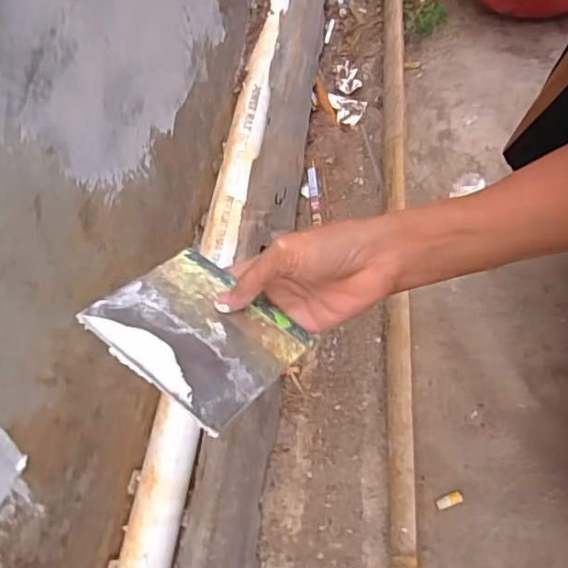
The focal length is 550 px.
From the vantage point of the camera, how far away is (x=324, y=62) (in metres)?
0.776

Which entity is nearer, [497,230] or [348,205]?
[497,230]

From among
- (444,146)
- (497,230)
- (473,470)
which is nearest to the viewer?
(497,230)

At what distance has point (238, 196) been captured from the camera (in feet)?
2.201

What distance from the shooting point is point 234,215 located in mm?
664

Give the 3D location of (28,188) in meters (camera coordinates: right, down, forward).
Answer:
(-0.179, -0.071, 0.424)

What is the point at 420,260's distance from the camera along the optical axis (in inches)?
13.75

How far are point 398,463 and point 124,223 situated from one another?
1.121 feet

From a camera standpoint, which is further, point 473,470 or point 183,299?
point 473,470

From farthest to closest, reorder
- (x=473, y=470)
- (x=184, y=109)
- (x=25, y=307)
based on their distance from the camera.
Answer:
(x=184, y=109)
(x=473, y=470)
(x=25, y=307)

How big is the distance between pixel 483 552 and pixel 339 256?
37.2 cm

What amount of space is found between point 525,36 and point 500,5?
59 millimetres

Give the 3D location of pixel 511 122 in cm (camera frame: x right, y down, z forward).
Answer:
(30.7, -21.8, 68.9)

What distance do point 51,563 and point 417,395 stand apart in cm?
35.0

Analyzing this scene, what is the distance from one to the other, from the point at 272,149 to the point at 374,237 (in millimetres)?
372

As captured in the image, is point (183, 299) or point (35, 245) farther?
point (35, 245)

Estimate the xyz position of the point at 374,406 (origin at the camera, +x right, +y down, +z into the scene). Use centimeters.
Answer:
(10.1, 12.9, 60.2)

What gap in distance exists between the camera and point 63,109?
1.457ft

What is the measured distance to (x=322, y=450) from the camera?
0.601 meters

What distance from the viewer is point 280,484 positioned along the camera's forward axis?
599 millimetres

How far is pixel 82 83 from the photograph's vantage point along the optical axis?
1.516ft

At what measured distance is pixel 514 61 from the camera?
0.710 metres

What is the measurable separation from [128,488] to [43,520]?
11.4cm
